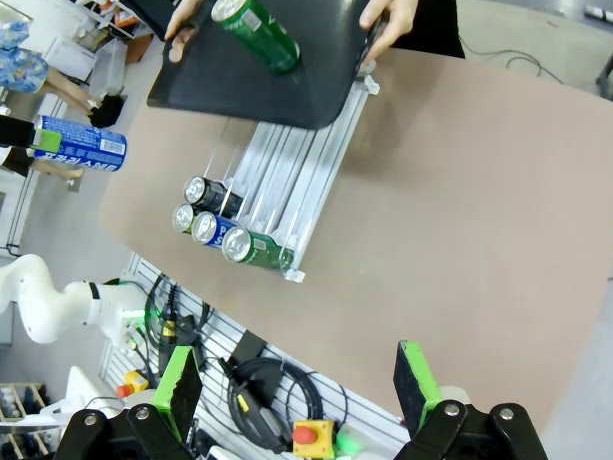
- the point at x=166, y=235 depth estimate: 0.80 meters
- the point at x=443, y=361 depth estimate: 0.49 meters
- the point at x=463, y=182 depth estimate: 0.52 meters
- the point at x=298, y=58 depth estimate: 0.47 meters
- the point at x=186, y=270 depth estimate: 0.75 meters
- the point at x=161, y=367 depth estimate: 0.89 meters
